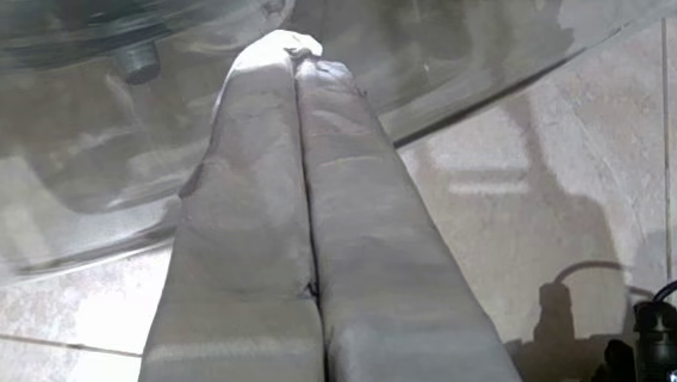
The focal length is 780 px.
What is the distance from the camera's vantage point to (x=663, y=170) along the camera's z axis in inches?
32.12

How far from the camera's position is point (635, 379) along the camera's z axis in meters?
0.539

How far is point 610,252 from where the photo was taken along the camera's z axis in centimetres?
80.3

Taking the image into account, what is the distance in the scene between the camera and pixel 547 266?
796 millimetres

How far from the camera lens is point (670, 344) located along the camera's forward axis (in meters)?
0.540

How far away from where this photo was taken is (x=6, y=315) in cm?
68.9
